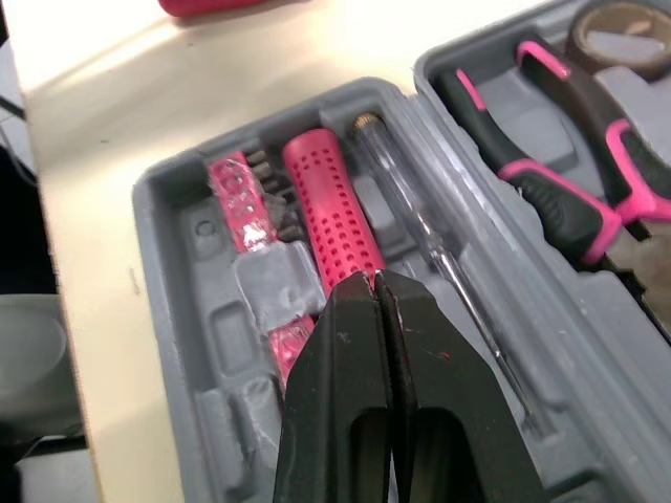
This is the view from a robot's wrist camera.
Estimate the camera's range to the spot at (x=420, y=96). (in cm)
17.6 centimetres
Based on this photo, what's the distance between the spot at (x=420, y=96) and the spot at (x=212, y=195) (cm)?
10.2 centimetres
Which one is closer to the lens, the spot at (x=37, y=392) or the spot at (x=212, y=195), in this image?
The spot at (x=212, y=195)
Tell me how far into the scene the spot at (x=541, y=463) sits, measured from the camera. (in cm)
11.4 centimetres
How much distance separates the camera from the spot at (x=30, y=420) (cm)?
30.9 centimetres
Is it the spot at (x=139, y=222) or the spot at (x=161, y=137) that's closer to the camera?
The spot at (x=139, y=222)
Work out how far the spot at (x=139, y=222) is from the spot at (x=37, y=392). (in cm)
22.0 centimetres
